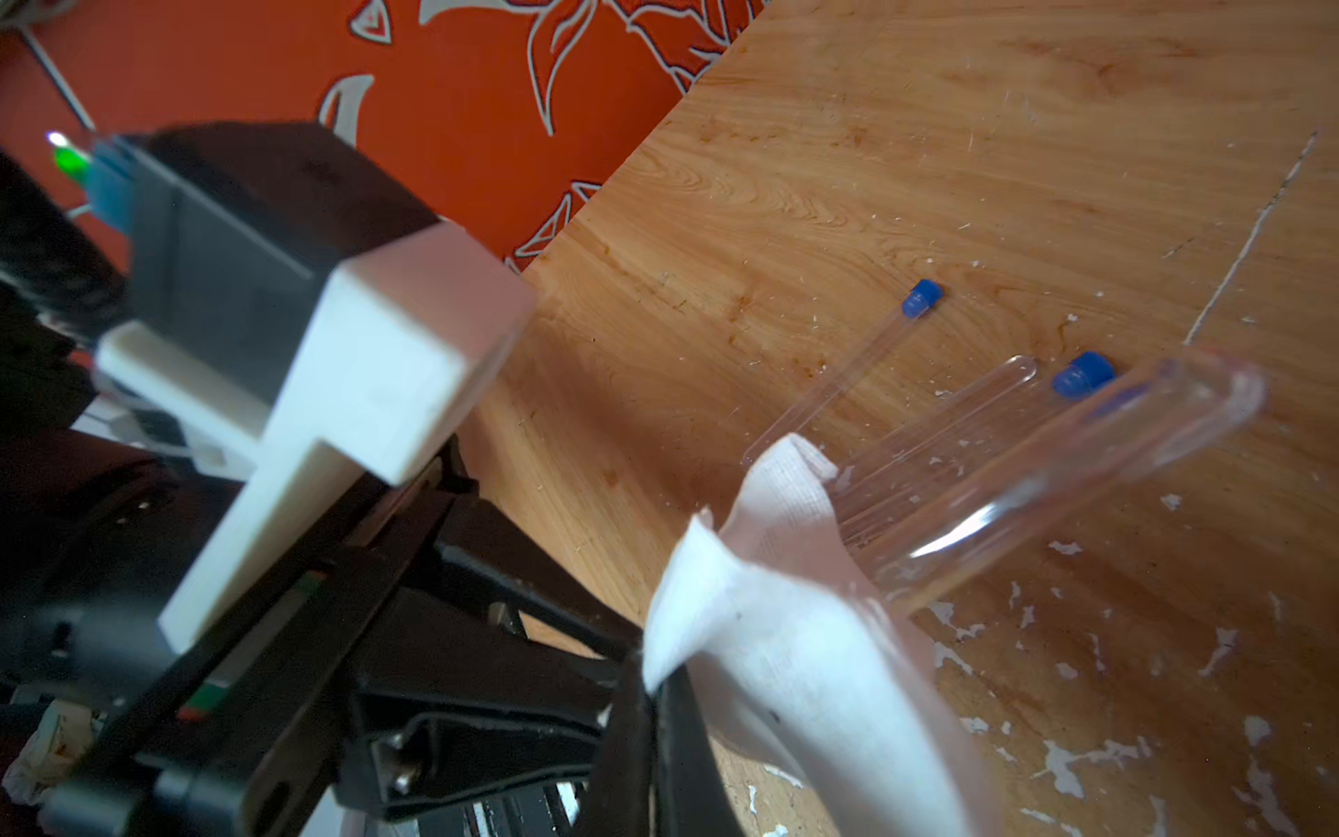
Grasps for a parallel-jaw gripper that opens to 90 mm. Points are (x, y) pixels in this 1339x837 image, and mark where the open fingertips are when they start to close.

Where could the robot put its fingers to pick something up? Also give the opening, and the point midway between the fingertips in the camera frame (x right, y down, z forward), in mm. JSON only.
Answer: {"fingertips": [[900, 294], [945, 318]], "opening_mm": 35, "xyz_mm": [175, -62, 307]}

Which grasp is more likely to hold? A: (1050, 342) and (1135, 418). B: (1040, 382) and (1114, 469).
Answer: A

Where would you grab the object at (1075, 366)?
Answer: [[1059, 352], [1108, 411]]

